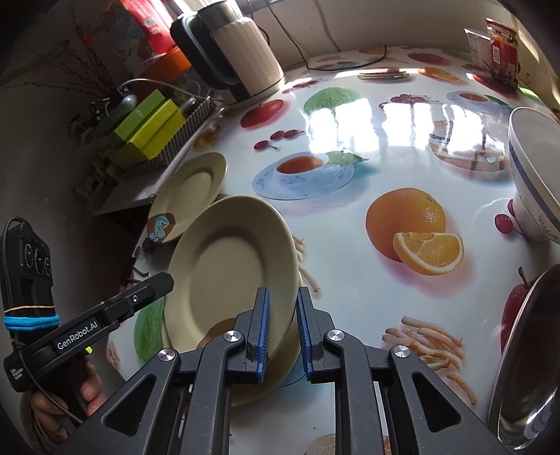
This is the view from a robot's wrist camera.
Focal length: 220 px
* **nearer item, the point at (260, 370) vs the glossy fruit-print tablecloth @ (385, 168):** the point at (260, 370)
* **the point at (277, 156) distance from viewpoint:** 23.9 centimeters
* **the point at (202, 228)-the point at (355, 301) closer to camera:** the point at (355, 301)
* **straight-line distance the point at (202, 228) to the glossy fruit-print tablecloth @ (385, 168):** 17.3 centimeters
